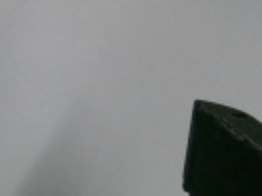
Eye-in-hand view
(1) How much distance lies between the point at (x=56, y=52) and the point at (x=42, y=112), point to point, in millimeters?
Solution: roughly 34 mm
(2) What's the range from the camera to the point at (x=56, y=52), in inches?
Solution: roughly 8.1 in
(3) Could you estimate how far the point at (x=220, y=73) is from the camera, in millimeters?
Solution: roughly 232 mm
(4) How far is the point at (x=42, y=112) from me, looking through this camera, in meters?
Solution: roughly 0.187 m
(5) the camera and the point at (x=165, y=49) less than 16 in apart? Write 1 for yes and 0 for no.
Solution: 1
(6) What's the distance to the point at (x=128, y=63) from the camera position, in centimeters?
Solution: roughly 21.7 cm
